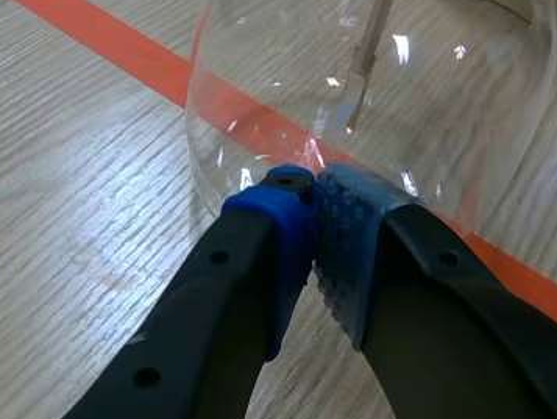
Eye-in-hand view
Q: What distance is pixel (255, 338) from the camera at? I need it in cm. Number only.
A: 10.1
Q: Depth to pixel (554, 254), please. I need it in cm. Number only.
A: 20.0
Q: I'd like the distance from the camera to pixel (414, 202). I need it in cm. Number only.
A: 10.7
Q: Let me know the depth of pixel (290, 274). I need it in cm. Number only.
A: 11.5
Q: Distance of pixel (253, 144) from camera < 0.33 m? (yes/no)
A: Yes.
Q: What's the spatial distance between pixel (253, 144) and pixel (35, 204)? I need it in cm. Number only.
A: 7.1
